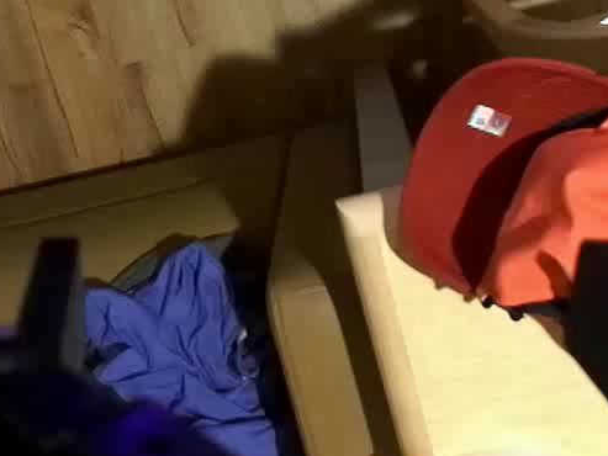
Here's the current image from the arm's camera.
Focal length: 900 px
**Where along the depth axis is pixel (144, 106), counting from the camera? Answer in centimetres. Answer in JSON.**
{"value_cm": 145.6}

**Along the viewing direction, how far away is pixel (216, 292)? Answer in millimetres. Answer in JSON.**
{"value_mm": 962}

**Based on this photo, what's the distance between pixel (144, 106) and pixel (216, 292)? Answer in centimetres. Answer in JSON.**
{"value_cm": 58.5}

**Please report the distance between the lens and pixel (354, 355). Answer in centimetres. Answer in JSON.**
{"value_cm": 80.0}

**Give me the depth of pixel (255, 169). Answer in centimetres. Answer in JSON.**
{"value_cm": 114.6}

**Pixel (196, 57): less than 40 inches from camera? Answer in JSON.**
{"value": false}

